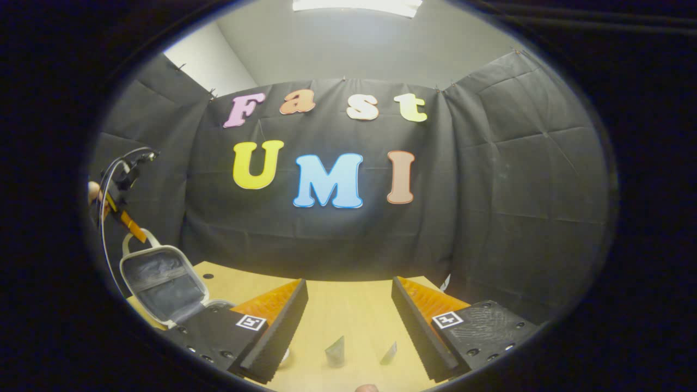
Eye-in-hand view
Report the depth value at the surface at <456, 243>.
76 cm
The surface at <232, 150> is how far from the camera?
79 cm
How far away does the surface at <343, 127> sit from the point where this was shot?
81 cm
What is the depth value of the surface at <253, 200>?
78 cm
